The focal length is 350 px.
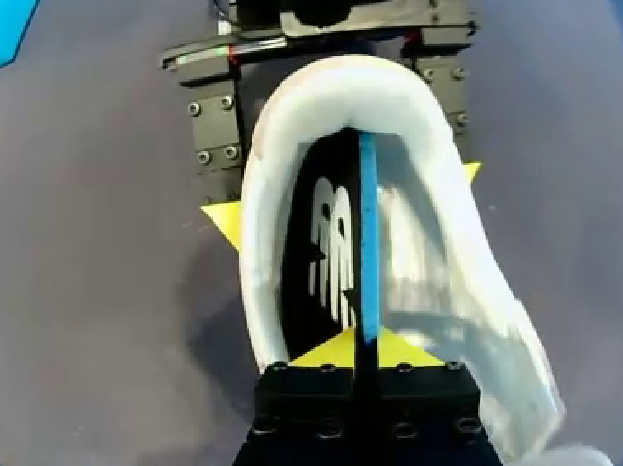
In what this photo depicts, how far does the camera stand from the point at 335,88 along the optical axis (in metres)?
0.089

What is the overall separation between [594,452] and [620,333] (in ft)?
0.380

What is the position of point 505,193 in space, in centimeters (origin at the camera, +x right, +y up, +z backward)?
(11.9, 2.3, -19.1)

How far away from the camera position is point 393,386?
3.20 inches

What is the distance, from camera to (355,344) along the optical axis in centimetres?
10.4

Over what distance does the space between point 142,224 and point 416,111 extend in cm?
16.9

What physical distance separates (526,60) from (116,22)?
0.310 metres

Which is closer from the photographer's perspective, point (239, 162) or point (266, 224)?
point (266, 224)

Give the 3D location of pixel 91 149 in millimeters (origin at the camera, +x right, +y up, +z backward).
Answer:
(-150, 50, -196)

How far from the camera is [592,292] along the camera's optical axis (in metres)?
0.187

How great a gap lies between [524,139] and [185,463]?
0.317 metres

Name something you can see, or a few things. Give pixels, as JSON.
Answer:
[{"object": "thin blue insole", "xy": [366, 213]}, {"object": "shoe", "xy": [454, 288]}]

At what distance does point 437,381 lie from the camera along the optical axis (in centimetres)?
8.1

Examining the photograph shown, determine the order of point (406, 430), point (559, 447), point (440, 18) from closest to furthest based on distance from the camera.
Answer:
point (406, 430) < point (440, 18) < point (559, 447)

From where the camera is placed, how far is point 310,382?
8.6 cm

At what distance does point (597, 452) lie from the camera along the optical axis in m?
0.180

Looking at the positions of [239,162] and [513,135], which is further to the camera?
[513,135]

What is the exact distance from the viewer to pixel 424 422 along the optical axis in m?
0.072
